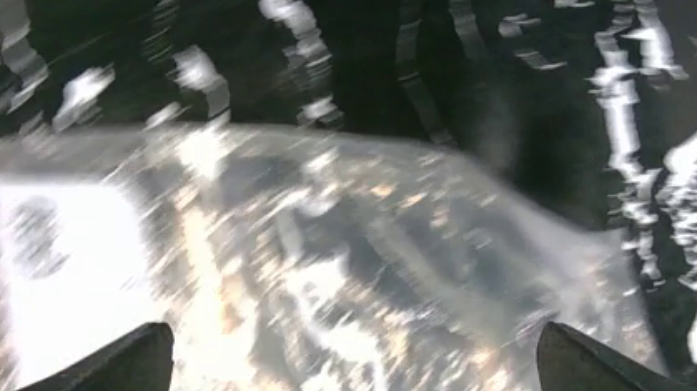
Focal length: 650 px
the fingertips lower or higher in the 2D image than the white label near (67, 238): lower
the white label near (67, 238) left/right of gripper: left
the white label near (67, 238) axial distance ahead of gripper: 8.2 cm
